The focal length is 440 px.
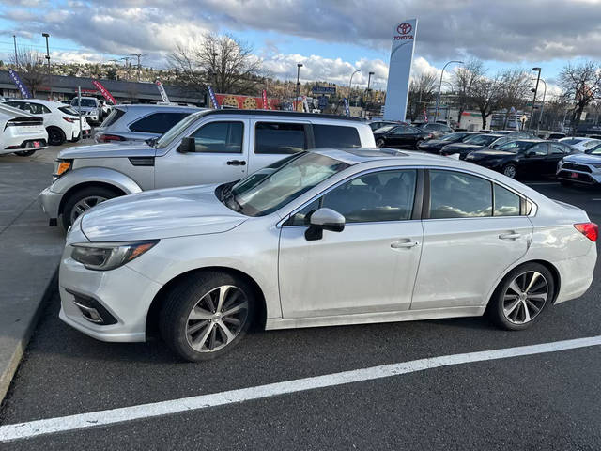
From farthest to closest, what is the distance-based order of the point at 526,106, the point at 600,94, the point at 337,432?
the point at 526,106 → the point at 600,94 → the point at 337,432

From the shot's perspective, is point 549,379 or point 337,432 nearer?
point 337,432

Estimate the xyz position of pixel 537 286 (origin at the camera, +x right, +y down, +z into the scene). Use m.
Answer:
(2.21, 0.56, 4.09)

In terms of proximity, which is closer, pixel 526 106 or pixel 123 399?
pixel 123 399

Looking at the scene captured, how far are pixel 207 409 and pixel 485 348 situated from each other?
7.88 ft

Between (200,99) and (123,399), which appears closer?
(123,399)

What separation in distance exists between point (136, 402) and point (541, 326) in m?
3.72

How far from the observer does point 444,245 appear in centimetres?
359

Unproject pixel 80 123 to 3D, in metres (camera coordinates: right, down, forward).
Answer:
(-8.05, -3.72, 16.02)

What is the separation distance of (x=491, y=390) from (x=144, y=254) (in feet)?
8.69

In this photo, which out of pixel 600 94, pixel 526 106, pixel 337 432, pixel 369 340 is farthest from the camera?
pixel 526 106

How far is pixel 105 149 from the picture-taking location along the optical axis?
5.98 metres

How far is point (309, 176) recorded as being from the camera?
3.77m

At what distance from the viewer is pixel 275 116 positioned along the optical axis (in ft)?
20.7

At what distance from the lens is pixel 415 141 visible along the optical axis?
2511 centimetres

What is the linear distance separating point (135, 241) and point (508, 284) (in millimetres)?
3166

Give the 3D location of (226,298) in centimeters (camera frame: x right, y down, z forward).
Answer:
(-54, 54, 322)

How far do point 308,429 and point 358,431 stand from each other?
303 millimetres

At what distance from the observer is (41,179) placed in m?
10.2

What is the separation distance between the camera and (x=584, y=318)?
4.50 m

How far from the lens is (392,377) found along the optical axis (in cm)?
326

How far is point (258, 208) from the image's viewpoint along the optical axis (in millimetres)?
3506

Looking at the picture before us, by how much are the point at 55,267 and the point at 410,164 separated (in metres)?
3.87
